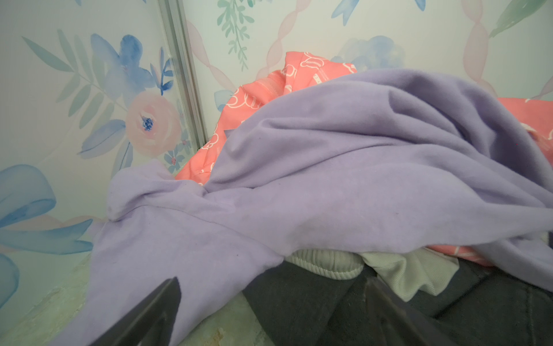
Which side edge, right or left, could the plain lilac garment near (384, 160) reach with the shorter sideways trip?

right

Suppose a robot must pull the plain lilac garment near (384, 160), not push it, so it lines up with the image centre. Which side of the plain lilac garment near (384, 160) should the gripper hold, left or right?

left

